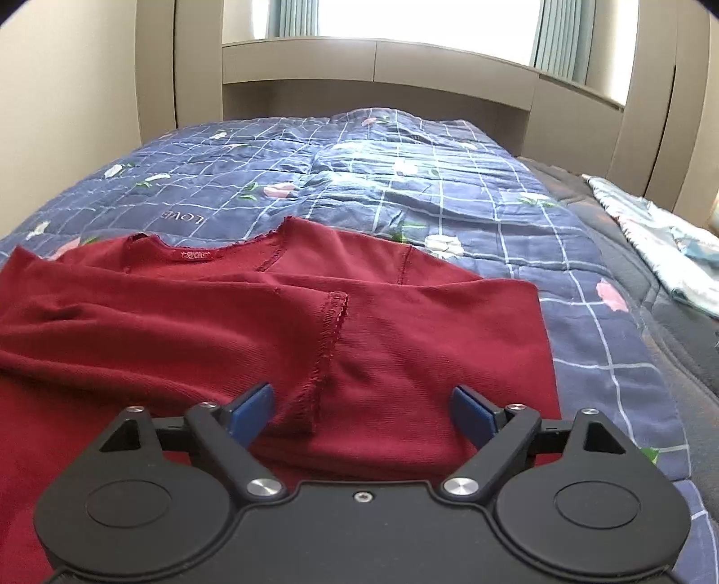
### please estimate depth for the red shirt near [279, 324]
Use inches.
7.2

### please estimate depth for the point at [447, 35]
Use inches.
51.0

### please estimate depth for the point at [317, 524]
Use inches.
1.8

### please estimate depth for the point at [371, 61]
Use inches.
43.6

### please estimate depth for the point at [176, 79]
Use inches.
45.5

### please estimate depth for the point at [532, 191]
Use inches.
17.9

